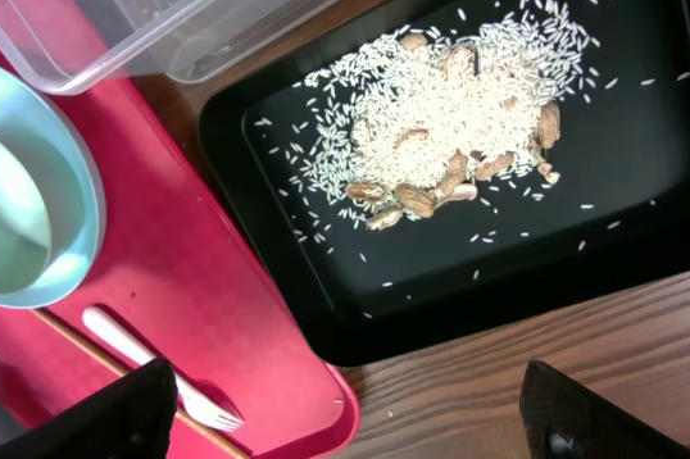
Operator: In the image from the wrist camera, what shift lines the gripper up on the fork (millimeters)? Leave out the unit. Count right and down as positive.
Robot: [-114, 212]
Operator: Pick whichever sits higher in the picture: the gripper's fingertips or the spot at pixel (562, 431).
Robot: the gripper's fingertips
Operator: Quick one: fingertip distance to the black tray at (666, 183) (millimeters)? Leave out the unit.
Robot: 242
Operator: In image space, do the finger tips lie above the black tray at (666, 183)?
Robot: no
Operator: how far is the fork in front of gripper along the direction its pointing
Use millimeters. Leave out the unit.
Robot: 174
